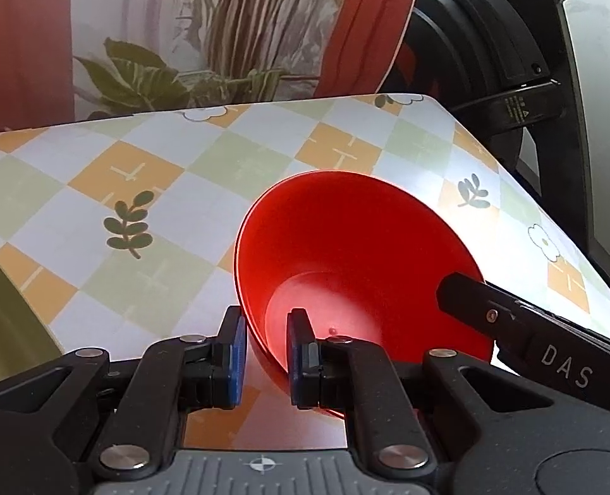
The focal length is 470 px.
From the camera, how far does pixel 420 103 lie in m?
0.445

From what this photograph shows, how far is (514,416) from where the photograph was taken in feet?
0.229

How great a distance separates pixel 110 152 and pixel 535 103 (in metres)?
0.509

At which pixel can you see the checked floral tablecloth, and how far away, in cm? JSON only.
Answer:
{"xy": [146, 184], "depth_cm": 29.6}

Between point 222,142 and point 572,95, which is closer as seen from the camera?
point 222,142

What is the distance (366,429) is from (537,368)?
0.292 feet

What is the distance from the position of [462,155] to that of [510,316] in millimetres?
281

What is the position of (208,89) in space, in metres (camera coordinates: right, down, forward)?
(-0.104, -0.172, 0.488)

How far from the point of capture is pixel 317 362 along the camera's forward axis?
0.112 meters

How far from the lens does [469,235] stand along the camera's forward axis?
13.93 inches

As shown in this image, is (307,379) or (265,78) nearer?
(307,379)

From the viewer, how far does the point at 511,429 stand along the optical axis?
2.63 inches

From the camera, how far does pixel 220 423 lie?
22.6 centimetres

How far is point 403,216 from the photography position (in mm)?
220

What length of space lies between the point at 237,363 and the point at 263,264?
93 mm

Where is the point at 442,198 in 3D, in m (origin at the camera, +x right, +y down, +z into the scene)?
(0.111, -0.038, 0.369)

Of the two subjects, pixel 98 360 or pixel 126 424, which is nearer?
pixel 126 424

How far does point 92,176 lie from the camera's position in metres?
0.287
